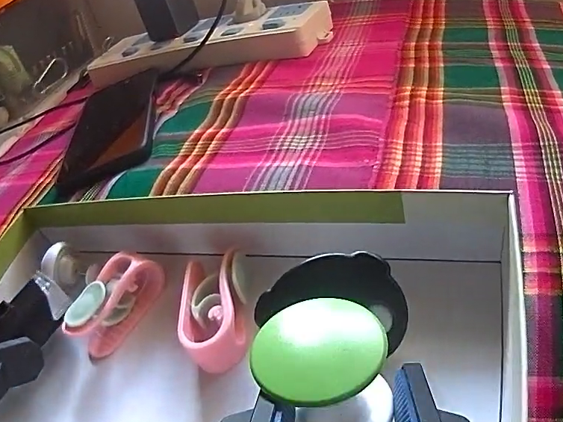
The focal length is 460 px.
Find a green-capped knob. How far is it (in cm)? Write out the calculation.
Location: (324, 348)
Endpoints: (250, 352), (386, 352)
Span in the image = 386 - 250 = 136 px
Actual span ~ 3.2 cm
Distance from the camera = focal length * actual span / span in the image = 460 * 3.2 / 136 = 10.8 cm
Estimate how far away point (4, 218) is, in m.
0.278
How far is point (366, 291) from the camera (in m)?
0.141
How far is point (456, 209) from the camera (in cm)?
15.3
